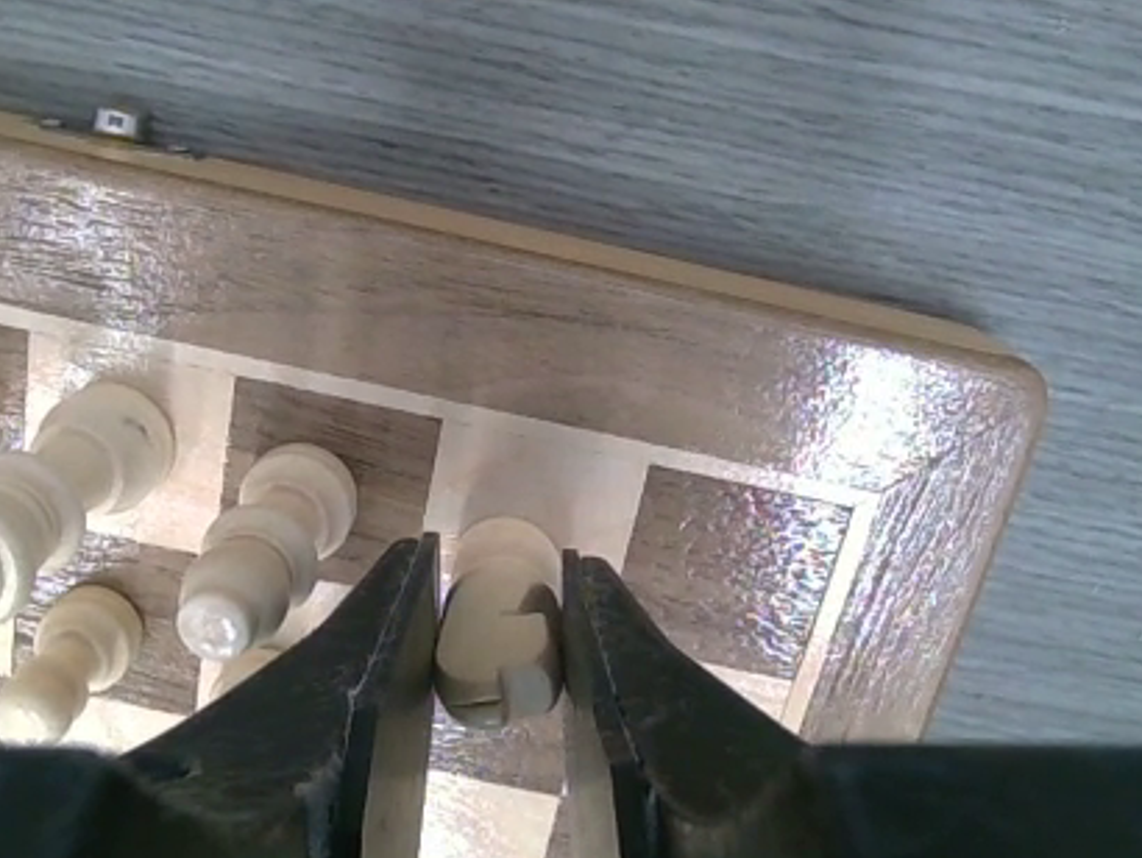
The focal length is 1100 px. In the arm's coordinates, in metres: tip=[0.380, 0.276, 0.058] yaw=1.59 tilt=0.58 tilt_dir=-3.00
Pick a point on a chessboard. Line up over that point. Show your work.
Chessboard: pixel (795, 463)
Going straight down, the gripper lands at: (496, 578)
Gap right in the image ≈ 0.042 m
Gap up in the image ≈ 0.012 m
Image right, in the arm's axes = (cos(yaw), sin(yaw)) = (cos(1.59), sin(1.59)) = (-0.019, 1.000)
Image up, in the arm's axes = (-sin(yaw), cos(yaw)) = (-1.000, -0.019)
Move = gap right × image right + gap up × image up = 0.042 × (-0.019, 1.000) + 0.012 × (-1.000, -0.019) = (-0.013, 0.042) m
Target = tip + move = (0.380, 0.276) + (-0.013, 0.042) = (0.367, 0.318) m
Distance to move = √((-0.013)² + 0.042²) = 0.044 m
Lined up to begin with (within 0.02 m)? 0.044 ≥ 0.02, so no
